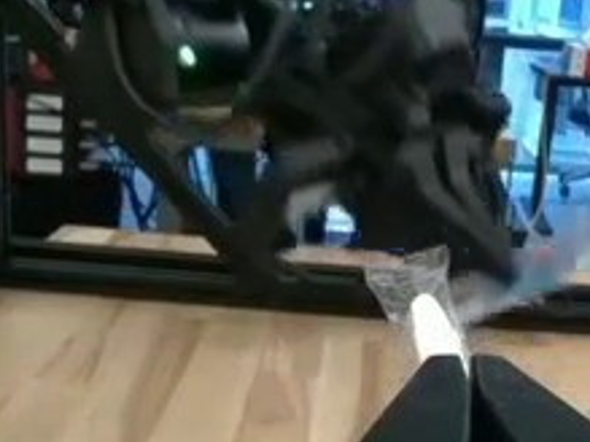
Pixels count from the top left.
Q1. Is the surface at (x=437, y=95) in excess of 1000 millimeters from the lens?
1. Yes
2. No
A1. 2

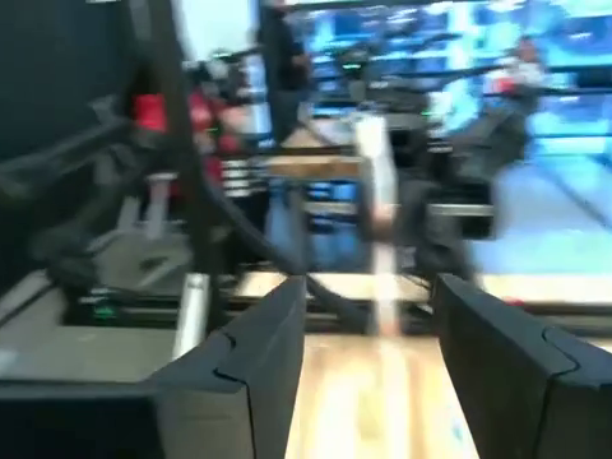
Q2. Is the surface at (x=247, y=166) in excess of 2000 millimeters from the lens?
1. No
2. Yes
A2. 1

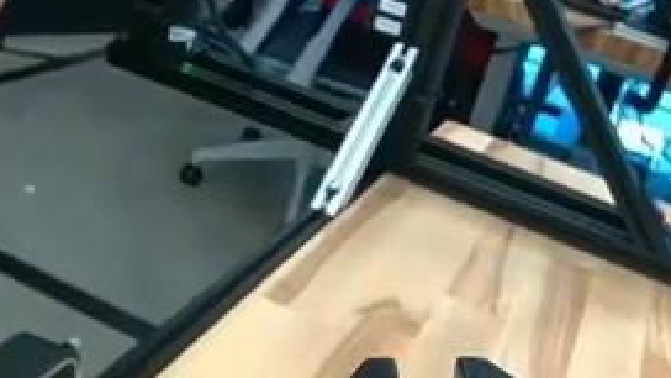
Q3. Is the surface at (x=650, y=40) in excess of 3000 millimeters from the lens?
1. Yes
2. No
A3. 2

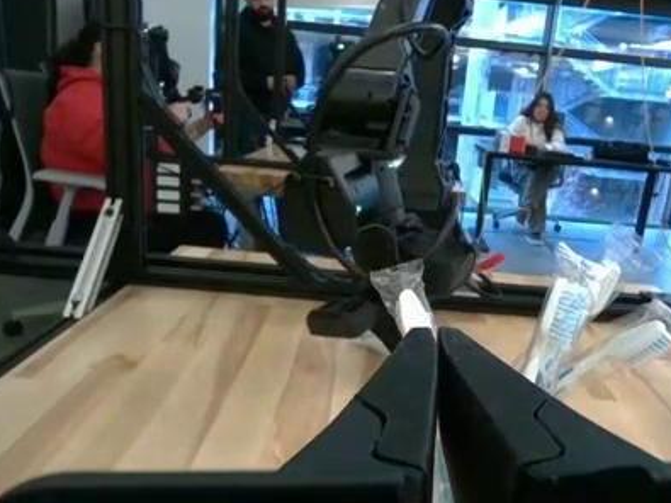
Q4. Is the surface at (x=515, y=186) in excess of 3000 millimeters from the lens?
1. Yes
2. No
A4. 1

